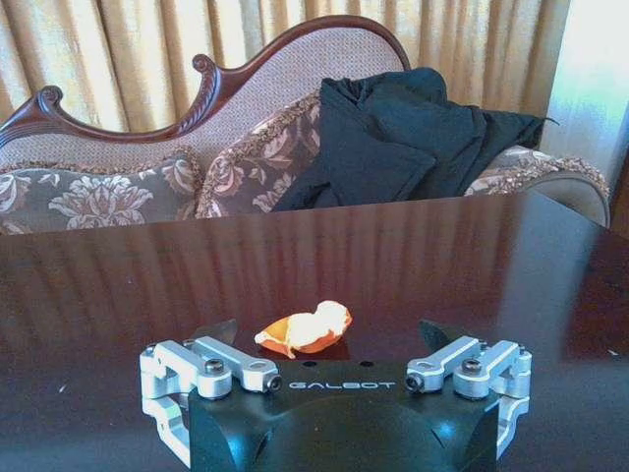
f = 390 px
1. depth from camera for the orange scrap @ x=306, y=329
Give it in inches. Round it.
9 in
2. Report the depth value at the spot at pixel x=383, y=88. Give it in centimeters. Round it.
97 cm
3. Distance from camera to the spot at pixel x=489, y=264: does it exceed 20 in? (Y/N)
N
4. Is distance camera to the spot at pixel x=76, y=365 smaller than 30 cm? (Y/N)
Y
